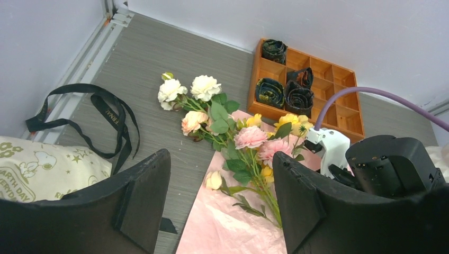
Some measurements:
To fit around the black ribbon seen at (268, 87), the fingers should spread 0.082 m.
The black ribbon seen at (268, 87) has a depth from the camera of 0.637 m.
